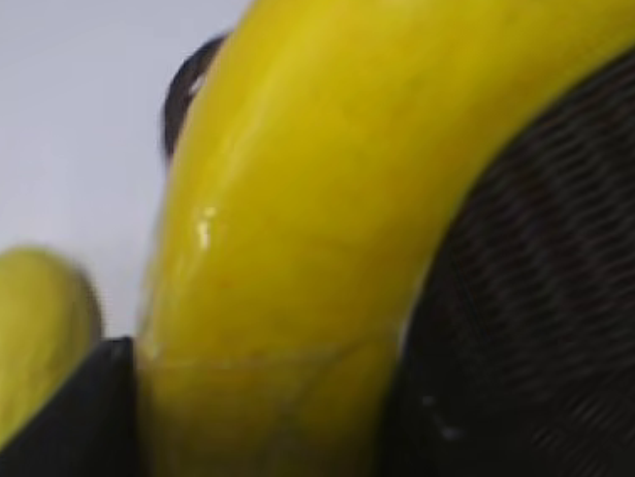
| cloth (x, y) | No cloth in this image. |
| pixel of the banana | (369, 140) |
